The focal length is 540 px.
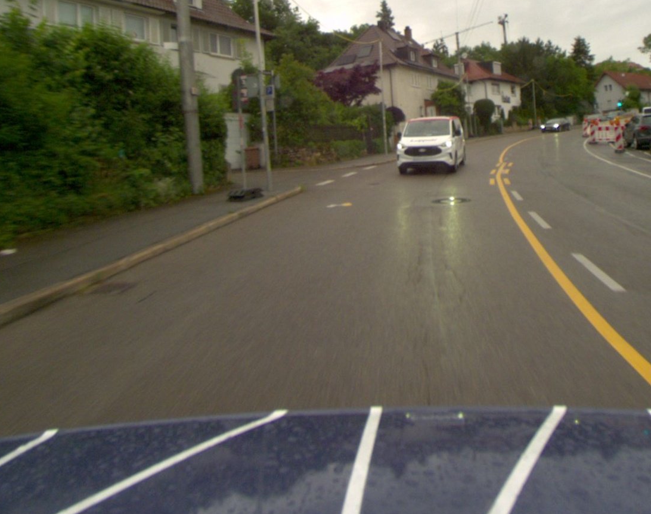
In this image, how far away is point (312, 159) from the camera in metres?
23.8

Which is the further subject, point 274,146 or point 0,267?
point 274,146

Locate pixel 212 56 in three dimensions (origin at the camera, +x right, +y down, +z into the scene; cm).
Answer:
(-601, -1070, 2818)

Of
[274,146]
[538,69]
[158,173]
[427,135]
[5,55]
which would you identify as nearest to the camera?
[5,55]

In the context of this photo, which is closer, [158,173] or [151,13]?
[158,173]

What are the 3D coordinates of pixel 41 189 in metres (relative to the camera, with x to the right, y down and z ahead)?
(-4.65, -1.19, 9.47)

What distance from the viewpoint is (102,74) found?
1216 centimetres

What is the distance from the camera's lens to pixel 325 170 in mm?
22087

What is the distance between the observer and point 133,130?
39.5 ft

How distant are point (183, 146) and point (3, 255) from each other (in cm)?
735

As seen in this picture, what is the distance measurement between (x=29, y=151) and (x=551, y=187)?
1205cm

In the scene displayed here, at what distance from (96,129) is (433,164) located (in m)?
10.9

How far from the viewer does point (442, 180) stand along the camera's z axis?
17.6 m

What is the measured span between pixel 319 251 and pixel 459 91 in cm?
4232

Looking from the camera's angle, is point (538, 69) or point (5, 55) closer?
point (5, 55)

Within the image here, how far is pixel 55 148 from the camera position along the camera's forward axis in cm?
968

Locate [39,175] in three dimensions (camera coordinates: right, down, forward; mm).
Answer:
(-4644, -1407, 9349)

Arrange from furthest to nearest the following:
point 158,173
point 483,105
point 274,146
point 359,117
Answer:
point 483,105
point 359,117
point 274,146
point 158,173

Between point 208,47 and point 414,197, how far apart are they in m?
19.0

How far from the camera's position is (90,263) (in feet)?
24.6

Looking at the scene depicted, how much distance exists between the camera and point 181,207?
12.7 meters

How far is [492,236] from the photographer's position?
8677 millimetres

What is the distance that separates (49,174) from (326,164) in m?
15.9
